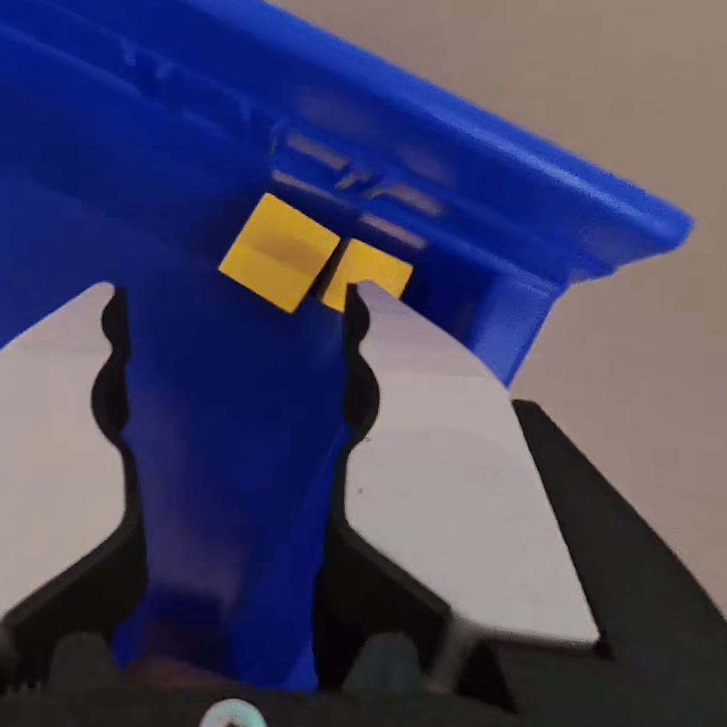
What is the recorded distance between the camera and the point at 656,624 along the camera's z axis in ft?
0.233

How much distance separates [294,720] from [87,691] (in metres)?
0.018

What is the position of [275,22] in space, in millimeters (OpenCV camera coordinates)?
(-13, -49, 80)

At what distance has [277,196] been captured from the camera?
0.165 metres

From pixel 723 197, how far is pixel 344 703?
0.684 feet

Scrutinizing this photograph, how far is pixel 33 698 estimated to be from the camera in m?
0.048

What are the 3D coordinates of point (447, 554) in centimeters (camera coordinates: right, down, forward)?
(0.8, 2.2, 7.3)

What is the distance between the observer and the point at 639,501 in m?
0.227

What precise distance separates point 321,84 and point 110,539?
72mm

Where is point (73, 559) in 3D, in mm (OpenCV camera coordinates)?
(-34, 23, 63)

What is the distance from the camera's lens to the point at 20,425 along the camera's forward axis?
0.078 m

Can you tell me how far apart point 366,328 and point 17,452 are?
2.56 inches

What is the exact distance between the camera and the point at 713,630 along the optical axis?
0.235 feet

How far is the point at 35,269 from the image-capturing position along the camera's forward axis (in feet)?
0.551

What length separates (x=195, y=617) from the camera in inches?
7.96

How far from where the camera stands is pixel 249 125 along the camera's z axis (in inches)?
4.66
